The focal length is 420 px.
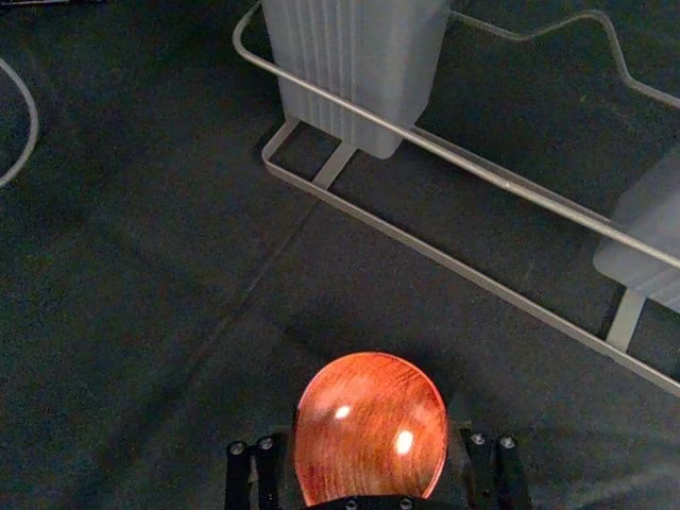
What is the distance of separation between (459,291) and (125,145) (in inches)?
8.16

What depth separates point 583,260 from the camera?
0.702 feet

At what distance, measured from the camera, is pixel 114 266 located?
22.0 cm

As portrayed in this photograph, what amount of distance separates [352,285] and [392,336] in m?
0.032

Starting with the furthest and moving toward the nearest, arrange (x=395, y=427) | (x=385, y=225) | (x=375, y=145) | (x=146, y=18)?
1. (x=146, y=18)
2. (x=385, y=225)
3. (x=375, y=145)
4. (x=395, y=427)

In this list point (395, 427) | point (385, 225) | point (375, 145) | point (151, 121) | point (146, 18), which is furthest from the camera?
point (146, 18)

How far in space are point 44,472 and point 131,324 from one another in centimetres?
7.2

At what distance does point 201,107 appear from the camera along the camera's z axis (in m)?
0.254

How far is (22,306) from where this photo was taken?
8.42 inches

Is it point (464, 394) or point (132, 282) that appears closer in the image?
point (464, 394)

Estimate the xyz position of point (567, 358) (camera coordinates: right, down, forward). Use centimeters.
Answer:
(10.8, 4.9, 19.7)

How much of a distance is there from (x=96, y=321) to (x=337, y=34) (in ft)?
0.582

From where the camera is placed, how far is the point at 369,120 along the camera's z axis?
170 millimetres

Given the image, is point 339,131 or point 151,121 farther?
point 151,121

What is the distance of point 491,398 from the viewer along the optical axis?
0.192m

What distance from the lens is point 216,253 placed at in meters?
0.221

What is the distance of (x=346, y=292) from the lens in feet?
0.694

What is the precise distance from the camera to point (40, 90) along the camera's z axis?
261 mm

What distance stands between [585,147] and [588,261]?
7.6 centimetres

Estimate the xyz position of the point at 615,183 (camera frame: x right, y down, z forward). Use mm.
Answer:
(157, -41, 236)

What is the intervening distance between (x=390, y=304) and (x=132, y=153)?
6.80 inches

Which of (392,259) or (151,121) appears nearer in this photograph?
(392,259)

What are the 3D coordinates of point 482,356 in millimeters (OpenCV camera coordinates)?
(68, 48, 199)
